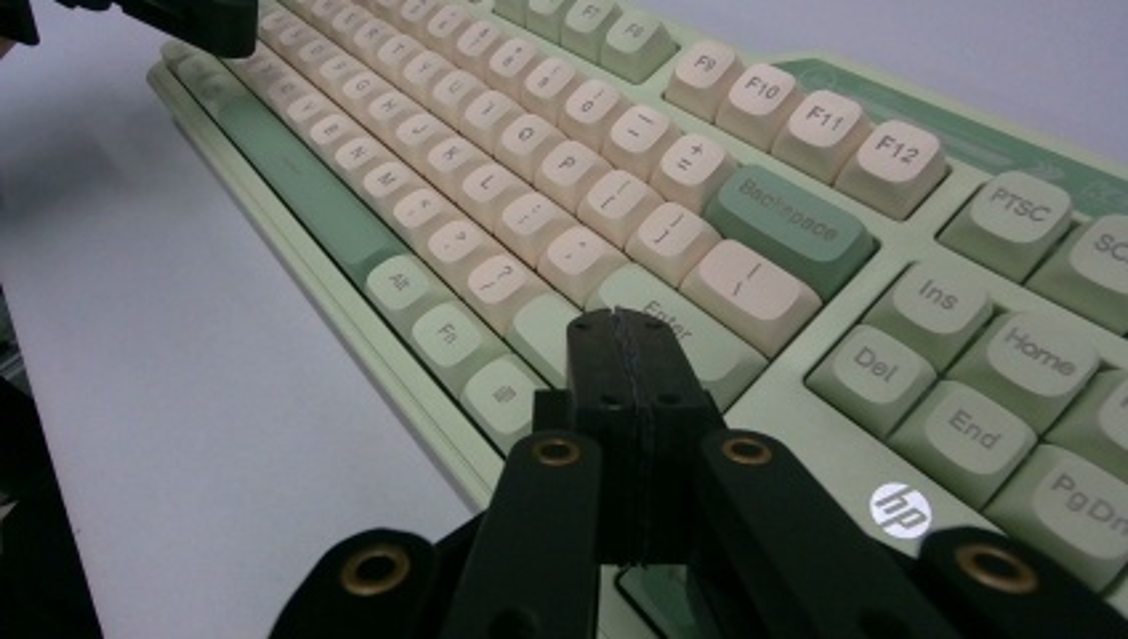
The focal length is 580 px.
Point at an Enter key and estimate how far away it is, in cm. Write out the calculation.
Location: (764, 214)
Endpoints: (724, 184), (856, 269)
Apparent size = √((856 - 724)² + (269 - 184)²) = 157 px
Real size ≈ 3.6 cm
Depth = focal length · real size / apparent size = 580 · 3.6 / 157 = 13.3 cm
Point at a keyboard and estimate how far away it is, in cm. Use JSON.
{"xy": [506, 166], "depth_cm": 17.3}
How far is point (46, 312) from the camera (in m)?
0.220
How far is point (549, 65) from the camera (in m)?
0.178
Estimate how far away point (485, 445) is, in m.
0.131
